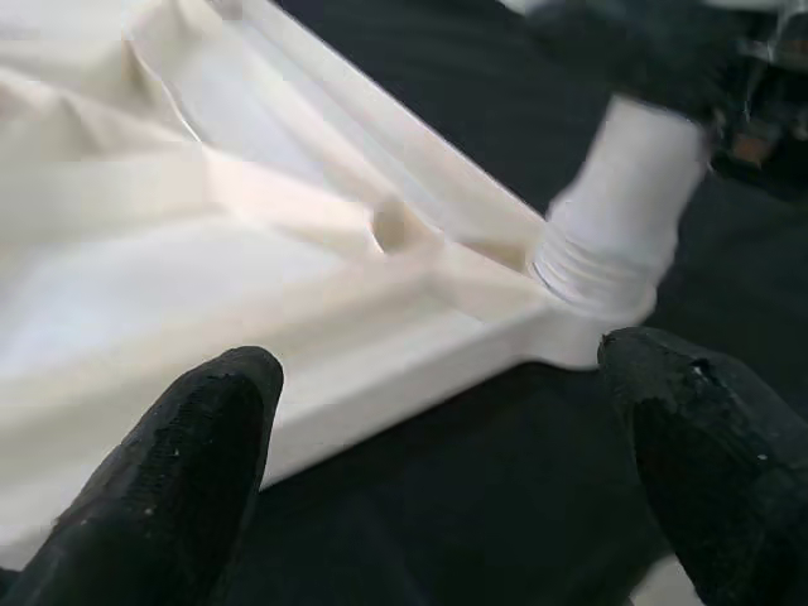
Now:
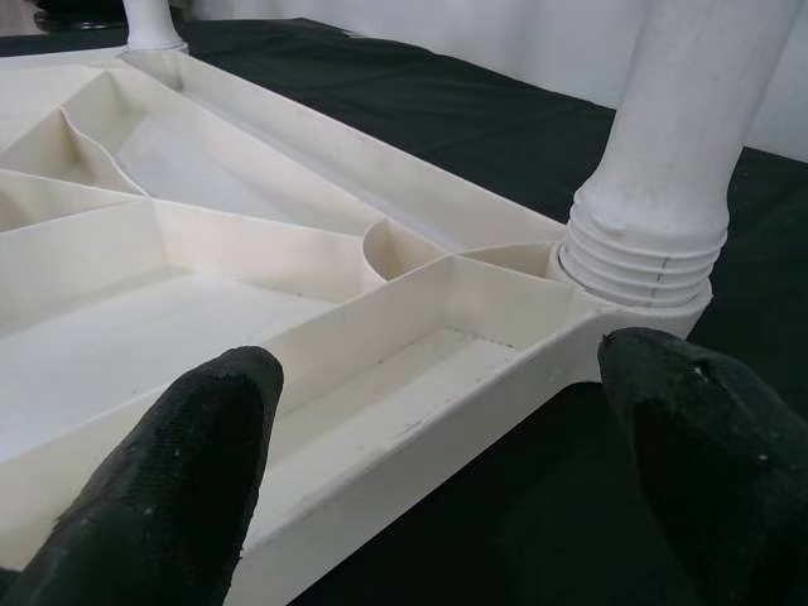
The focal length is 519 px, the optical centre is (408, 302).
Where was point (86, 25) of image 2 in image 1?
out of view
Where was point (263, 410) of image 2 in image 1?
on the gripper
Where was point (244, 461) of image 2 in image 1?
on the gripper
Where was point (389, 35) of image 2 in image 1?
out of view
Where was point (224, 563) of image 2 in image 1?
on the gripper
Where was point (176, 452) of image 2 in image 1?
on the gripper
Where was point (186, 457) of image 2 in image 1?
on the gripper
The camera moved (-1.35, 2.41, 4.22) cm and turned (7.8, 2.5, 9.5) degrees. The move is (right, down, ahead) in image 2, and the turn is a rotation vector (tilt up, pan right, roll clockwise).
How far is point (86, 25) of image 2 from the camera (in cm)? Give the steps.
In image 1: out of view, so can't triangulate
Depth ≈ 91.2 cm
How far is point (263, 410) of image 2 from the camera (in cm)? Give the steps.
In image 1: it moves with the camera, so can't triangulate
Depth ≈ 8.8 cm
